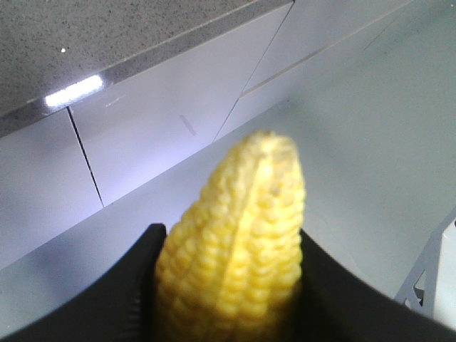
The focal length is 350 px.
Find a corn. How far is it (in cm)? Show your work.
Position in the image: (229, 270)
Edge pixels: (169, 234), (300, 240)
Span in pixels = sqrt((300 - 169)**2 + (240 - 234)**2) = 131 px
Physical span ~ 3.5 cm
Distance = focal length * physical span / span in pixels = 350 * 3.5 / 131 = 9.4 cm
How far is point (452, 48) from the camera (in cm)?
187.7
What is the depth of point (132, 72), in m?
0.445
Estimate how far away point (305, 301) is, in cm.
8.8
